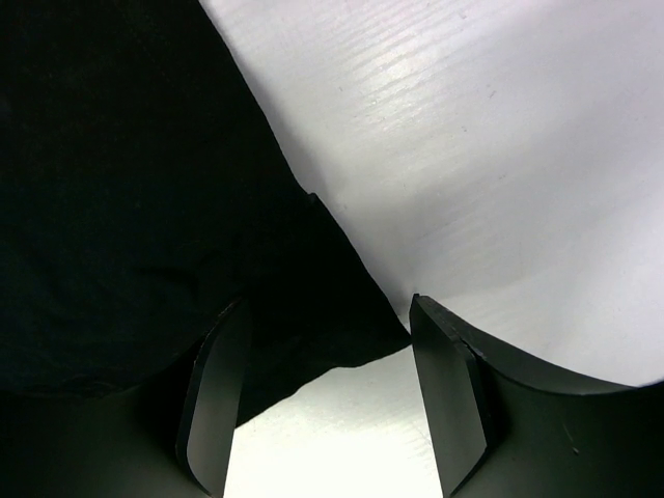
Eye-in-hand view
pixel (414, 433) depth from viewpoint - 0.173 meters
camera proximity pixel (202, 344) vs pixel (82, 202) - pixel (202, 344)
distance from camera to pixel (627, 180) - 0.139 meters
